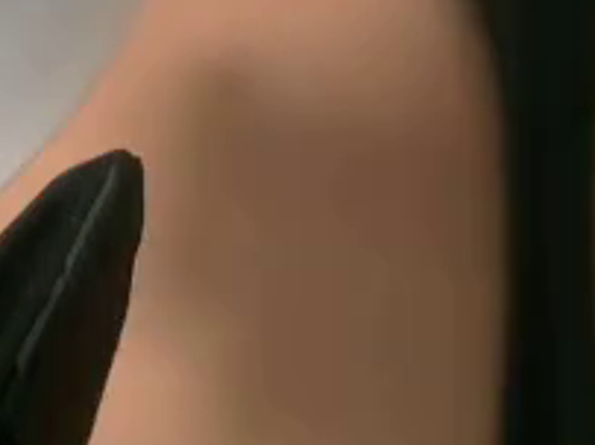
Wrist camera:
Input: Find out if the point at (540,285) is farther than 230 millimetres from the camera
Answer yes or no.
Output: no
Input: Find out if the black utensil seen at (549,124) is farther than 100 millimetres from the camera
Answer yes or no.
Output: yes
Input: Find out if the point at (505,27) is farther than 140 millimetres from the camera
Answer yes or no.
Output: yes
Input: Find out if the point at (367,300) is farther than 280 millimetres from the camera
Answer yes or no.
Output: no
